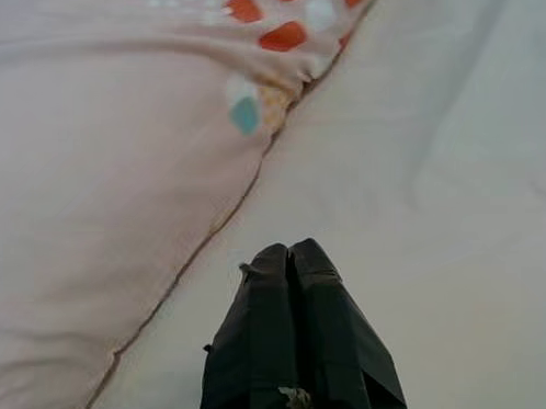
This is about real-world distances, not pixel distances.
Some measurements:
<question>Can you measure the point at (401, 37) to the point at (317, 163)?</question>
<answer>13.8 cm.</answer>
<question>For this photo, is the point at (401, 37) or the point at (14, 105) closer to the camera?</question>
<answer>The point at (14, 105).</answer>
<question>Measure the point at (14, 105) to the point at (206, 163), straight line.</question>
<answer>9.3 cm.</answer>
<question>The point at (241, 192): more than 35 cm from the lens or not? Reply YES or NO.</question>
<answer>NO.</answer>
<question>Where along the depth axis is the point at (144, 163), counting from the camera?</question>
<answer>20.5 cm.</answer>
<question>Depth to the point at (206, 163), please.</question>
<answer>23.4 cm.</answer>
